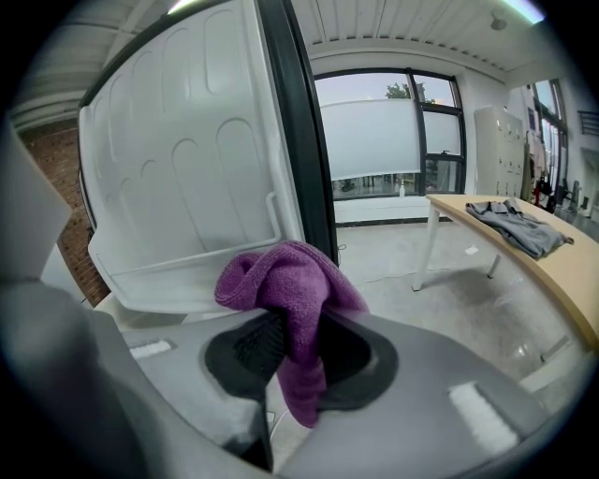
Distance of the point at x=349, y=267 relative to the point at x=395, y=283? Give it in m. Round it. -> 0.5 meters.
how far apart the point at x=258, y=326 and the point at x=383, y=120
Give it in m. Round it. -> 2.6 meters.
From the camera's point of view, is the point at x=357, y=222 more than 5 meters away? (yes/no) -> No.
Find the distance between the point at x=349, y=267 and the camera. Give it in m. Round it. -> 1.4 meters.
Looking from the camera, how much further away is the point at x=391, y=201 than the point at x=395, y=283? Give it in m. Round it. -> 1.0 meters.
